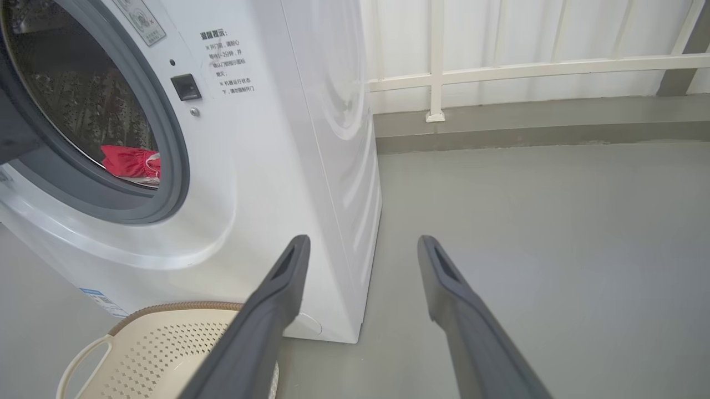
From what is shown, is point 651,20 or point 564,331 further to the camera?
point 651,20

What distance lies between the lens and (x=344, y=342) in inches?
17.31

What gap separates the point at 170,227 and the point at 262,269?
5.52 inches

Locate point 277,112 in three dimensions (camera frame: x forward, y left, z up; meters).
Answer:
(0.213, 0.060, 0.066)

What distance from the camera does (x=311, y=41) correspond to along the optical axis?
0.26 m

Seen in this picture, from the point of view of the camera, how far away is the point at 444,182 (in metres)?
0.78

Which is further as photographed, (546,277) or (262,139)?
(546,277)

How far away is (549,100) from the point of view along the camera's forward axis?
941 mm

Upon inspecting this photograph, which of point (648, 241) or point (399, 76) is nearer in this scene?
point (648, 241)

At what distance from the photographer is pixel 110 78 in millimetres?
481

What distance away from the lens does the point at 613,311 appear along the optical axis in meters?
0.42

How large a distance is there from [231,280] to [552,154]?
2.983 ft

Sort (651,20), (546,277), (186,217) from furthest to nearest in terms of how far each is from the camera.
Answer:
(651,20), (546,277), (186,217)

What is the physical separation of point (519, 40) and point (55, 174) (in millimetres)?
1116

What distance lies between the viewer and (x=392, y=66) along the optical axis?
0.88 meters

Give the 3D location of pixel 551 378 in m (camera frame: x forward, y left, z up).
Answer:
(0.366, -0.277, -0.256)

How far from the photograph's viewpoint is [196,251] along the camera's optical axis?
1.217ft

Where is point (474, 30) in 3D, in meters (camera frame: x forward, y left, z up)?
(0.814, -0.368, 0.505)

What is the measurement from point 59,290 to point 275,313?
40.38 inches

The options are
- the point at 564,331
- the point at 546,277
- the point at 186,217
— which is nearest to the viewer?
the point at 186,217

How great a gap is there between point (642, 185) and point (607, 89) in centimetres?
45.1

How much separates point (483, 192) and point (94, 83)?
0.86 m

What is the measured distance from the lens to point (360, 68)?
0.43 metres
